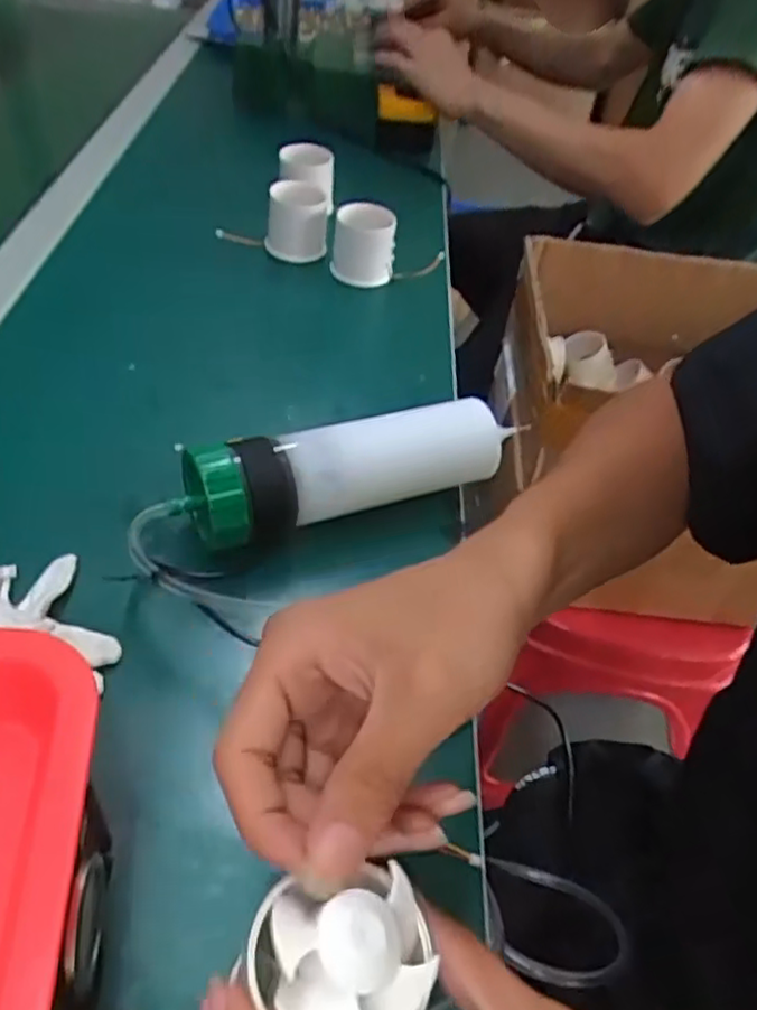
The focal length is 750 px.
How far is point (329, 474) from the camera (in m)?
0.431
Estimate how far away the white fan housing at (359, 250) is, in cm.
68.3
